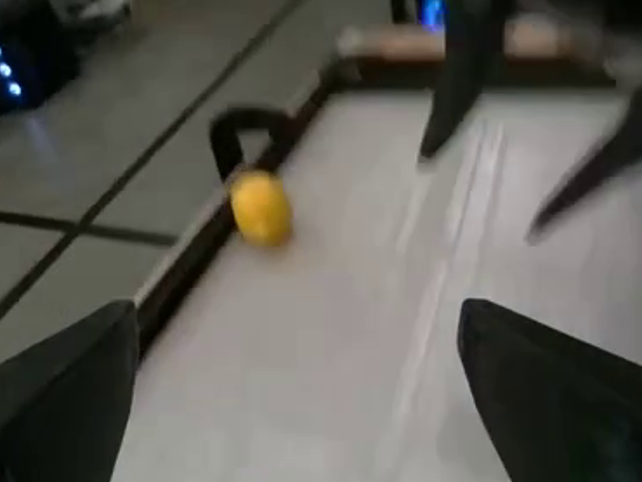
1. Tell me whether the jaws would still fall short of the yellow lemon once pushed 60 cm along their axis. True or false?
False.
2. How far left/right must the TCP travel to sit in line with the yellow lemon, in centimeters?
0.1 cm to the left.
